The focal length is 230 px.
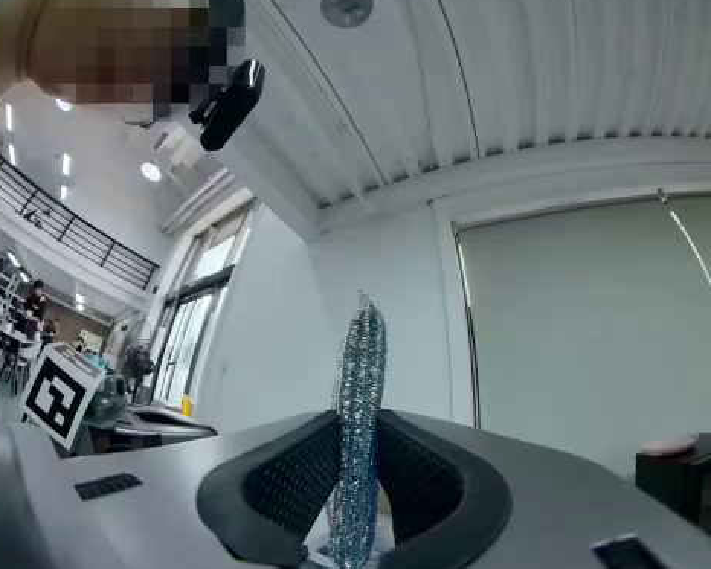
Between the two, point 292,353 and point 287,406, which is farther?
point 292,353

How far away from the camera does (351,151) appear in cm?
157.4

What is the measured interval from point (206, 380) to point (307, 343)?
126.5 centimetres

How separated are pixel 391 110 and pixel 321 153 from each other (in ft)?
1.97

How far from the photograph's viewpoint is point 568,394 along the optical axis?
2.829 feet

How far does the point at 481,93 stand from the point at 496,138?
1.209ft

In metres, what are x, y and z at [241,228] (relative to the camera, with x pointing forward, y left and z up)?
(3.811, 1.989, 0.997)

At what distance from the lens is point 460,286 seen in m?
1.24

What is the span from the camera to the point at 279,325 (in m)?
1.80

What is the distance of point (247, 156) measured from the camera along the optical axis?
4.658 feet

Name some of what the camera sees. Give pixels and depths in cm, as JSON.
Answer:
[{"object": "scrubber", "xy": [362, 394], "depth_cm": 9.9}]

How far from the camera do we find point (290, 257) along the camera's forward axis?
215.7cm

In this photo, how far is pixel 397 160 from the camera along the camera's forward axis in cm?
162.9

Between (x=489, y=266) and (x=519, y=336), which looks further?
(x=489, y=266)

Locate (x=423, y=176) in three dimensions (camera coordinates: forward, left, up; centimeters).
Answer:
(168.2, -52.3, 85.5)

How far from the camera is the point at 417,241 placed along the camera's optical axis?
61.65 inches

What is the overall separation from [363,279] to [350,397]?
1.52 meters

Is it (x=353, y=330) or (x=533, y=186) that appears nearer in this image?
(x=353, y=330)
